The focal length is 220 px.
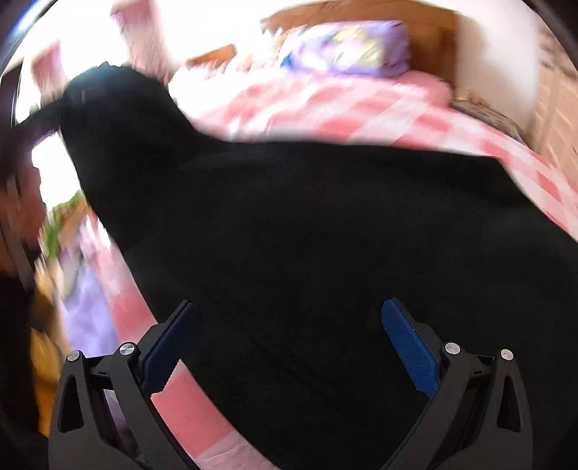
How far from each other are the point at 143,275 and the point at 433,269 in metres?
0.285

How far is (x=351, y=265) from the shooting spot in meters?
0.171

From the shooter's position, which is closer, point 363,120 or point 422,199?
point 422,199

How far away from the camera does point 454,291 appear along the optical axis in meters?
0.136

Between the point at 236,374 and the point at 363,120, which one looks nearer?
the point at 236,374

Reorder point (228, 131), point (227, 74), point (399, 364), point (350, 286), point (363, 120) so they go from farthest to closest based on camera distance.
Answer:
point (227, 74) > point (228, 131) > point (363, 120) > point (350, 286) > point (399, 364)

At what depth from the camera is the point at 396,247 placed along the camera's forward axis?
0.170 meters

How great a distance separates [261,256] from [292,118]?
0.998ft

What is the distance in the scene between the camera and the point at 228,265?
19.2 centimetres

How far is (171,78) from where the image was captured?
9.155 feet

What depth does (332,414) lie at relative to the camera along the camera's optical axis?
110 mm

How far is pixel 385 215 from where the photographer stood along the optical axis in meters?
0.189

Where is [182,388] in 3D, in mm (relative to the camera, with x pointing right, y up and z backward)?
(-86, -120, -138)

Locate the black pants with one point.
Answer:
[307,224]

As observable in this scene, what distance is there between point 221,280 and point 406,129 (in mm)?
345

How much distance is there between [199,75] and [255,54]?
164.0 centimetres

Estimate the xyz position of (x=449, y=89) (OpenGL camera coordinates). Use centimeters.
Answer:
(95.5, 89.9, -82.2)

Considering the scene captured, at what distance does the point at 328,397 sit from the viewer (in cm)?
11.8
